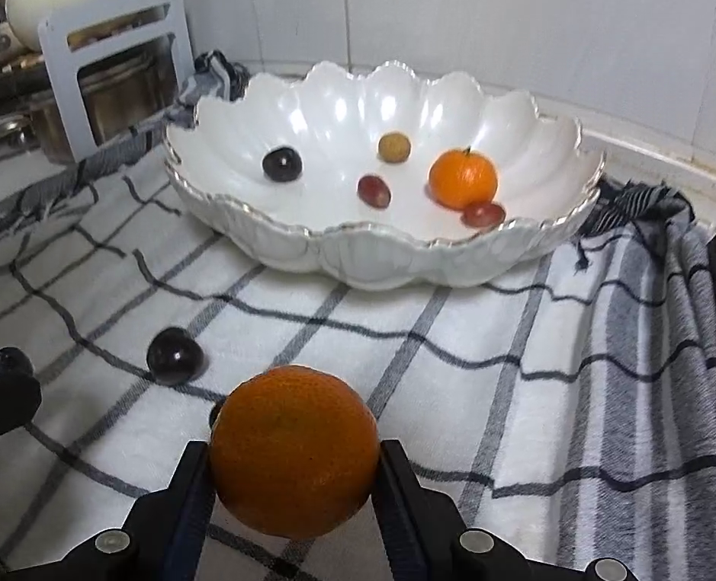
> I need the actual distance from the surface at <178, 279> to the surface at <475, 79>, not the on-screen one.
317 mm.
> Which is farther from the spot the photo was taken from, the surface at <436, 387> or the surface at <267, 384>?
The surface at <436, 387>.
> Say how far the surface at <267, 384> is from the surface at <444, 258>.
116 mm.
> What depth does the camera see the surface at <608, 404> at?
182 mm.
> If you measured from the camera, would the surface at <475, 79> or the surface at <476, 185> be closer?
The surface at <476, 185>.
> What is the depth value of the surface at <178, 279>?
271 mm.
